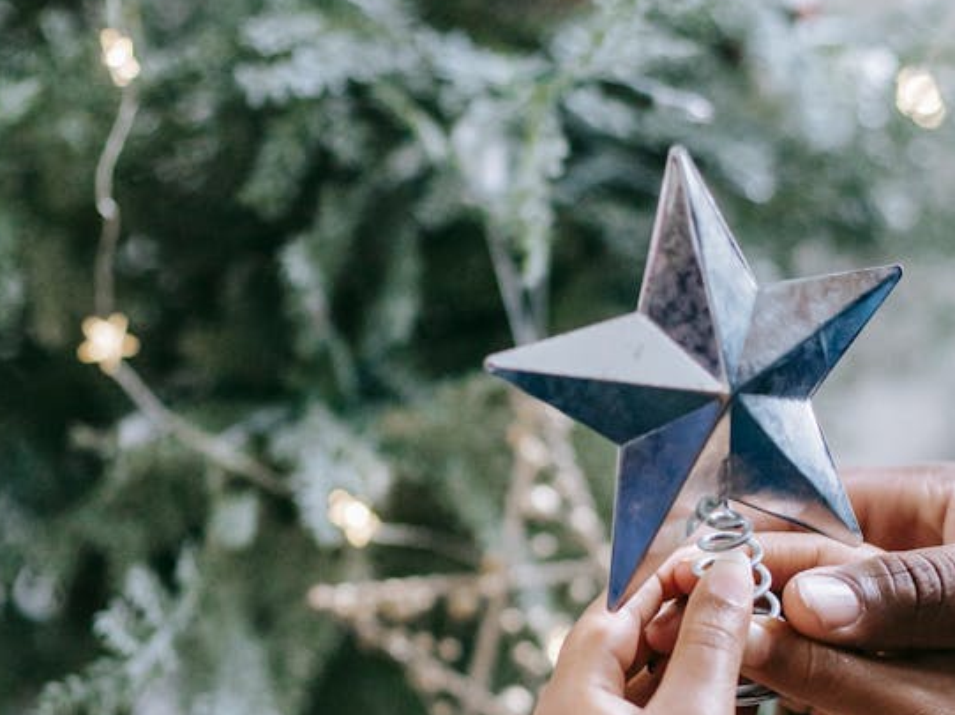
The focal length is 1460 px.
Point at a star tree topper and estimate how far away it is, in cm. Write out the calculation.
Location: (705, 382)
Endpoints: (622, 601), (694, 165)
Apparent size = √((694 − 622)² + (601 − 165)²) = 442 px
Physical size ≈ 13.6 cm
Depth = focal length × physical size ÷ apparent size = 1460 × 13.6 ÷ 442 = 44.9 cm
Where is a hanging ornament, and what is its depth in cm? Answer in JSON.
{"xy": [488, 636], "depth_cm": 57.8}
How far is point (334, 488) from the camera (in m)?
0.540
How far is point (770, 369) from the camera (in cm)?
44.5
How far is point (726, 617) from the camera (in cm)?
43.7
